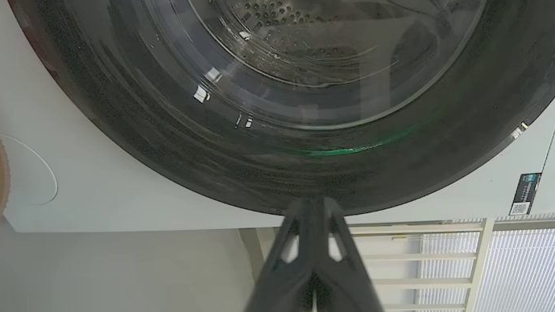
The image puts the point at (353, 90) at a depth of 42.2 centimetres.
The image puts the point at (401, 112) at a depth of 40.8 centimetres.
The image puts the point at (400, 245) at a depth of 171.6 centimetres.
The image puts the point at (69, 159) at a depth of 48.2 centimetres.
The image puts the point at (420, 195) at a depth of 39.7 centimetres.
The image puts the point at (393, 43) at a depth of 38.9 centimetres.
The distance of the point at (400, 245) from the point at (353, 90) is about 146.2 centimetres.
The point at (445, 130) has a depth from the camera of 38.4 centimetres.
